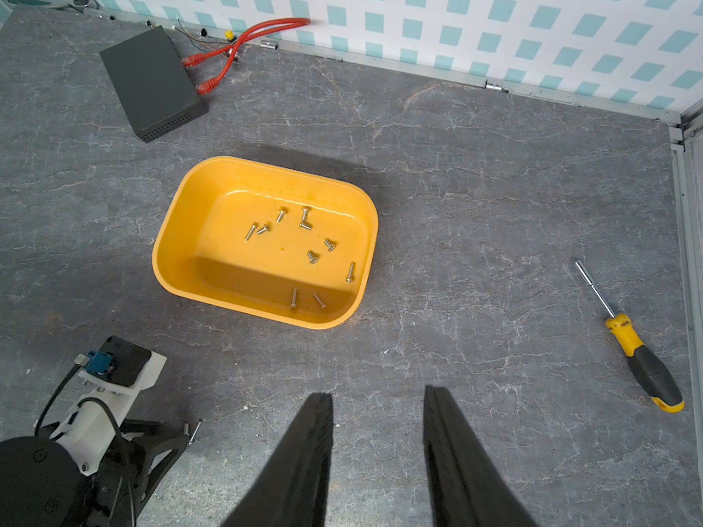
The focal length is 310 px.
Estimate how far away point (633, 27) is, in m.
0.43
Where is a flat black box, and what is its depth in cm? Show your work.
Location: (149, 83)
Edges: (119, 99), (184, 67)
Apparent span = sqrt((184 - 119)^2 + (99 - 67)^2) = 72 px
Actual span: about 10.2 cm
Distance from the camera = focal length * actual span / apparent span = 310 * 10.2 / 72 = 43.9 cm
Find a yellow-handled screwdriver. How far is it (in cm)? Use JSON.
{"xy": [641, 355], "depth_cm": 37.3}
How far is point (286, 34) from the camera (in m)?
0.54
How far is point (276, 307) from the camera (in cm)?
40.0
